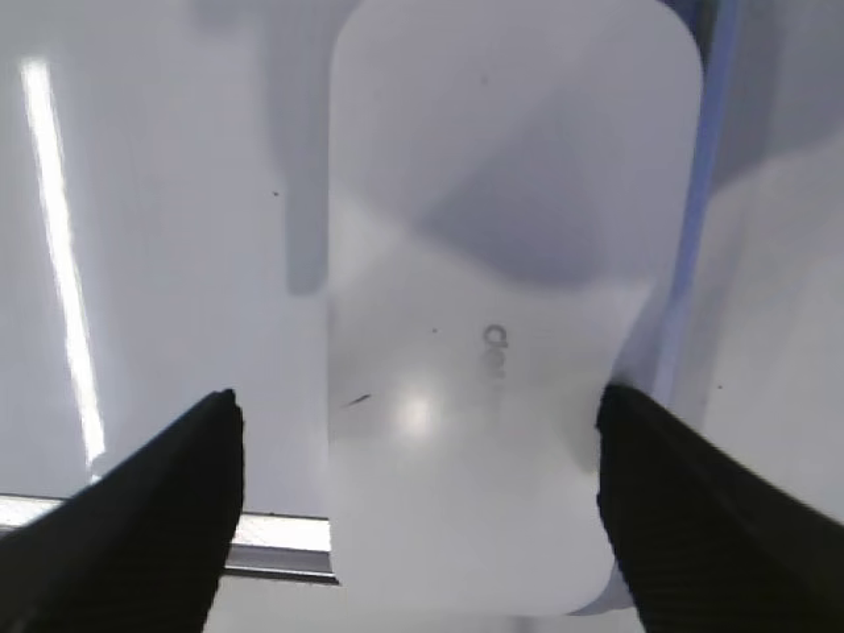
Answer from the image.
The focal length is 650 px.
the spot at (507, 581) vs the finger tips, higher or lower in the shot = lower
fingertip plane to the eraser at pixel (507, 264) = 8 mm
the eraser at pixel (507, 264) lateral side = right
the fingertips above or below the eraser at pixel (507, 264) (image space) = below
